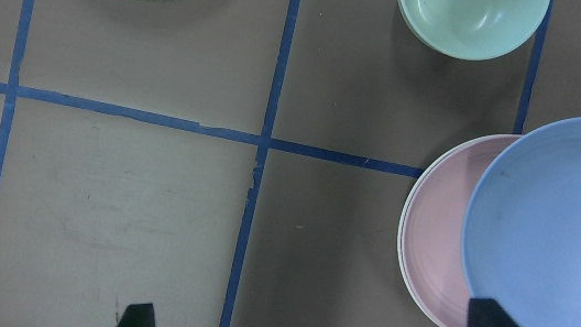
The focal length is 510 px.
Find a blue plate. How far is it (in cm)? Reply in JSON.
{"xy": [540, 226], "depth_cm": 49.4}
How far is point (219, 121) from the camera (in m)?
0.484
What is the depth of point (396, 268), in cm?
49.9
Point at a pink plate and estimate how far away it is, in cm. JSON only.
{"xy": [437, 199], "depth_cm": 49.0}
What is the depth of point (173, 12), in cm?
47.9
